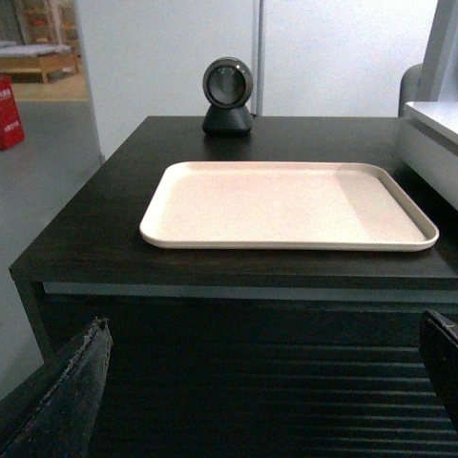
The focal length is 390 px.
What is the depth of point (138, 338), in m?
0.393
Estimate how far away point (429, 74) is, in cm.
65.3
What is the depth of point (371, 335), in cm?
37.8
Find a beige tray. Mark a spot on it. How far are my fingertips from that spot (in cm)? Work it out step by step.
Where the fingertips would meet: pixel (262, 324), depth ≈ 10.0 cm
Beige tray: pixel (292, 205), depth ≈ 47.0 cm
Ahead = object depth - fingertip depth = 47.0 - 10.0 = 37.0 cm
Right of the fingertips ≈ 6.9 cm
Down from the fingertips ≈ -6.2 cm
Distance = √(ahead² + right² + down²) = √(37.0² + 6.9² + (-6.2)²) = 38.1 cm
